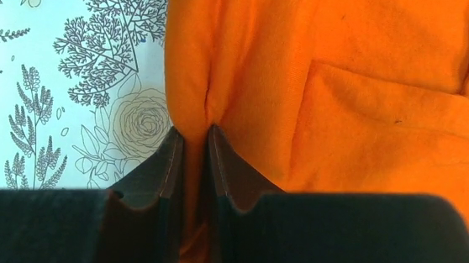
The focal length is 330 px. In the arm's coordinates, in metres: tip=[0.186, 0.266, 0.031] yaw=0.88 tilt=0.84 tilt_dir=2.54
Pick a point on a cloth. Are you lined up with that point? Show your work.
Cloth: pixel (318, 25)
Going straight down, the gripper lands at: (197, 134)
Error right in the image ≈ 0.054 m
Error up in the image ≈ 0.050 m
Image right, in the arm's axes = (cos(yaw), sin(yaw)) = (cos(0.88), sin(0.88)) = (0.637, 0.771)
Image up, in the arm's axes = (-sin(yaw), cos(yaw)) = (-0.771, 0.637)
Move = error right · image right + error up · image up = 0.054 · (0.637, 0.771) + 0.050 · (-0.771, 0.637) = (-0.004, 0.073) m
Goal = tip + move = (0.186, 0.266) + (-0.004, 0.073) = (0.182, 0.339) m
Distance to move = √((-0.004)² + 0.073²) = 0.073 m
Lined up (within 0.02 m)? 0.073 ≥ 0.02, so no
